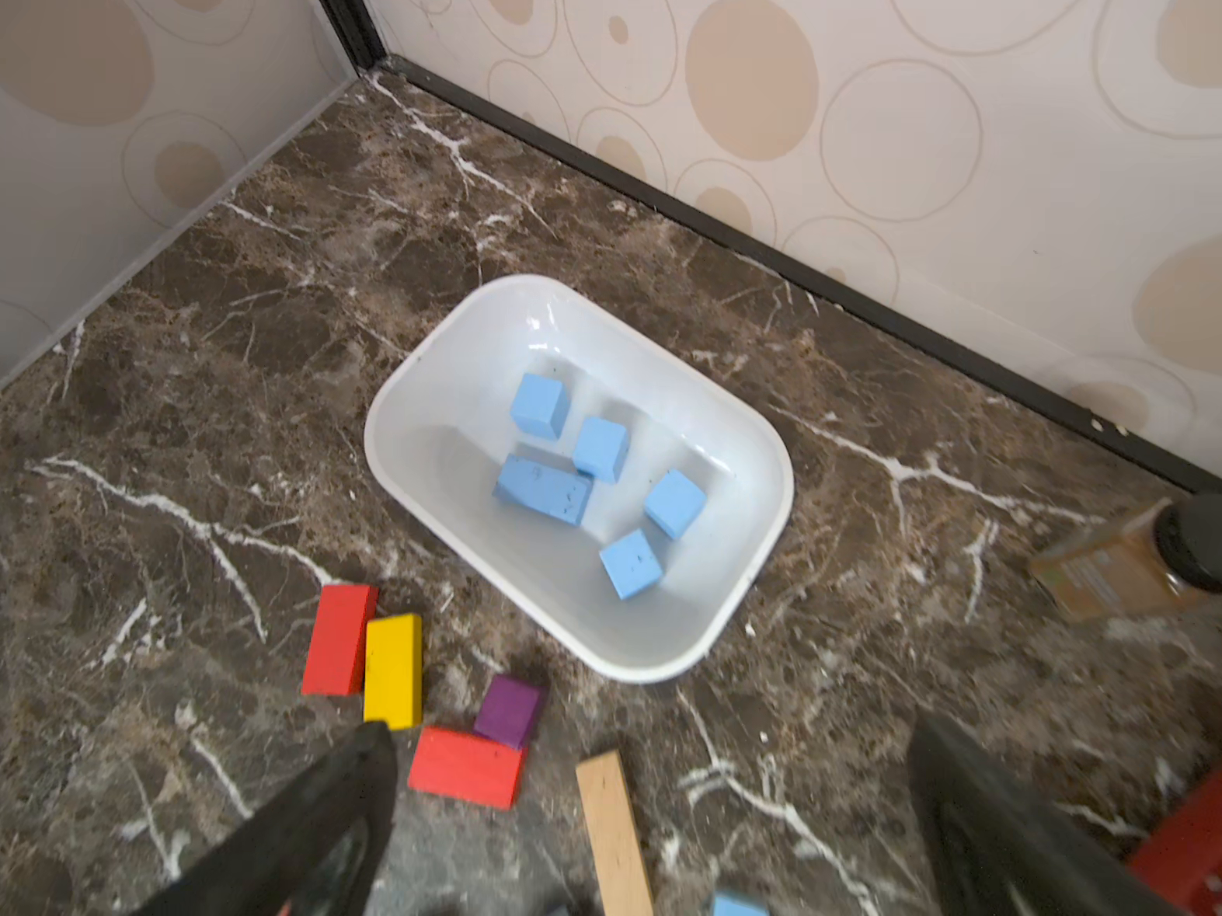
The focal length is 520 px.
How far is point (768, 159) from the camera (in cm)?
41.1
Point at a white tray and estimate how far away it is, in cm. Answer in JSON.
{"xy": [443, 435], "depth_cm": 38.1}
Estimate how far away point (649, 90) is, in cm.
42.5
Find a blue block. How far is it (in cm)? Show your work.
Position in the image: (551, 490)
Endpoints: (500, 473), (587, 503)
Size in pixels = sqrt((587 - 500)^2 + (503 - 473)^2) = 92 px
True size ≈ 6.3 cm
Distance = focal length * true size / size in pixels = 520 * 6.3 / 92 = 35.6 cm
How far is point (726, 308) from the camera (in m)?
0.42
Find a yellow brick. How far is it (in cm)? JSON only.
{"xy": [396, 646], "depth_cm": 32.0}
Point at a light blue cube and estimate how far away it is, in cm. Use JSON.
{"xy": [541, 402], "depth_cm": 35.8}
